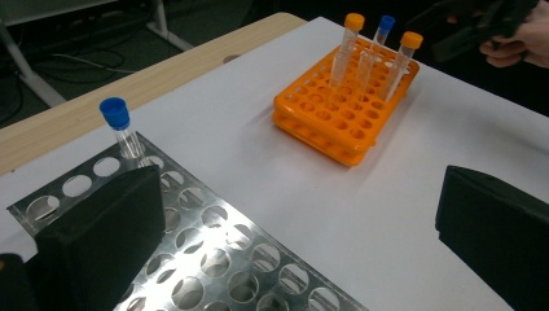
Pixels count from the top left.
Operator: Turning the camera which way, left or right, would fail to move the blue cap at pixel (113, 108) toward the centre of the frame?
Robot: right
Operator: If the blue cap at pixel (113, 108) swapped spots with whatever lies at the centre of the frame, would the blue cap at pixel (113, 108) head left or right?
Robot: right
